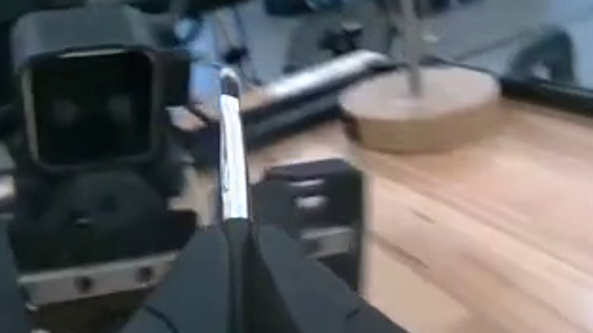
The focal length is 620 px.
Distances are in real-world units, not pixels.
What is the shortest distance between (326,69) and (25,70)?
2.051 ft

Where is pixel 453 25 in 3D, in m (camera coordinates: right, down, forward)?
(0.909, -0.843, 3.890)

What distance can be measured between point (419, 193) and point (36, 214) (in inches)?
13.83

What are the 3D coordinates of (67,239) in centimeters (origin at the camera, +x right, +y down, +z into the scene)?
(-7.5, 2.4, 19.2)

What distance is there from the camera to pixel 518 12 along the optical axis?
12.900 feet

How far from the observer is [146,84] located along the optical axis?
0.20 m

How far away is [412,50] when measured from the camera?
0.59 m

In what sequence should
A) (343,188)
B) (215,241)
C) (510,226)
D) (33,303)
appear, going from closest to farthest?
(215,241)
(33,303)
(343,188)
(510,226)

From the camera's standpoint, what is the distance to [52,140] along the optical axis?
0.638 feet

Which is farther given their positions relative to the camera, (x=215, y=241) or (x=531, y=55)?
(x=531, y=55)

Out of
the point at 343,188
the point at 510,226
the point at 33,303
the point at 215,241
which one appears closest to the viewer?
the point at 215,241

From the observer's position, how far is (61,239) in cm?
19.1

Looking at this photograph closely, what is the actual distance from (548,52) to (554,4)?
359.8 centimetres

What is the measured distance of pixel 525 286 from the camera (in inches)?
15.11

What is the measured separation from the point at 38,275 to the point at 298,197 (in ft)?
0.29

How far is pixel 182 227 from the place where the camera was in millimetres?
208

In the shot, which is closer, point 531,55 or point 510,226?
point 510,226

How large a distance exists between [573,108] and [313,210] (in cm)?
43.7

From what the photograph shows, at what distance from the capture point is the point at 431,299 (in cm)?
38.3

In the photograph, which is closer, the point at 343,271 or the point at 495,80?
the point at 343,271

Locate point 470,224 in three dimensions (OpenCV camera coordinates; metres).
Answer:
(0.114, 0.039, 0.449)

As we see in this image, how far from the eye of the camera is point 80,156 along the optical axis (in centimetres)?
20.0

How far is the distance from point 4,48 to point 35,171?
7.1cm
